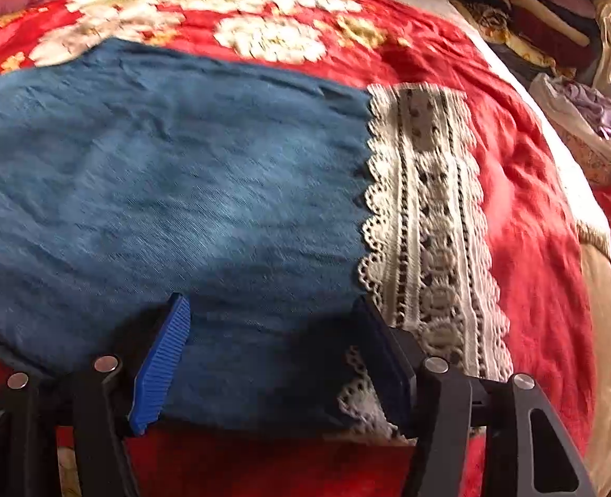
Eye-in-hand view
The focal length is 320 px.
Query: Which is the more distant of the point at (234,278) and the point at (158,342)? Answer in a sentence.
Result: The farther one is the point at (234,278).
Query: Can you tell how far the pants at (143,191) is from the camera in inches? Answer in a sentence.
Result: Its depth is about 4.9 in.
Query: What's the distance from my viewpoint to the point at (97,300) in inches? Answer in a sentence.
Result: The depth is 3.9 in.
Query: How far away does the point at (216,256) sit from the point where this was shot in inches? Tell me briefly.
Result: Roughly 4.8 in.
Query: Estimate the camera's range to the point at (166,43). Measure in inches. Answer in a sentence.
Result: I'd say 8.6 in.
